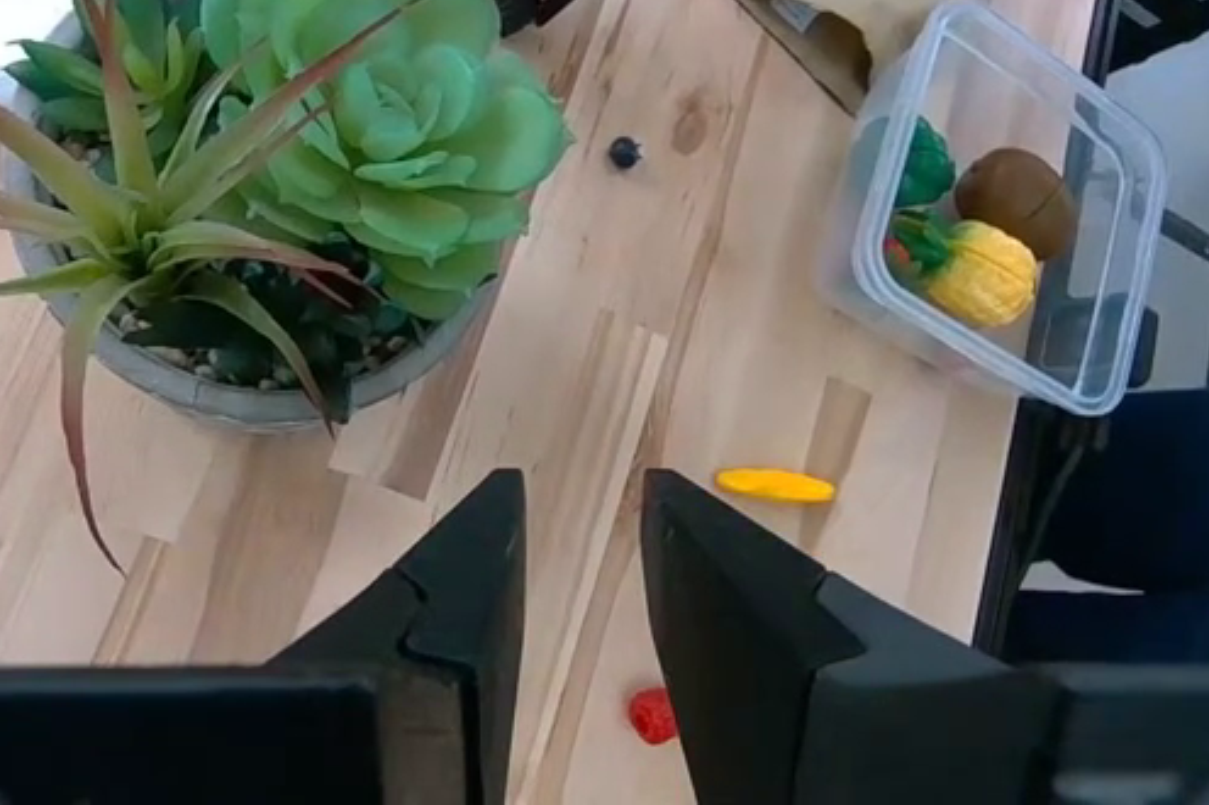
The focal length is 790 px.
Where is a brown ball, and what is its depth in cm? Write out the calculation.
Pixel: (1010, 193)
Edge pixels: (968, 169), (1075, 227)
Span in the image = √((1075 - 968)² + (227 - 169)²) = 122 px
Physical span ≈ 6.5 cm
Distance = focal length × physical span / span in the image = 790 × 6.5 / 122 = 42.1 cm
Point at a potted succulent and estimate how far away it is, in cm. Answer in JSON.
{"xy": [283, 137], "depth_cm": 14.7}
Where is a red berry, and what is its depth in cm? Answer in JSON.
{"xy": [652, 718], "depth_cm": 35.7}
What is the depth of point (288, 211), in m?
0.18
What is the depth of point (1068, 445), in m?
0.44
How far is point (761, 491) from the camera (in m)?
0.39
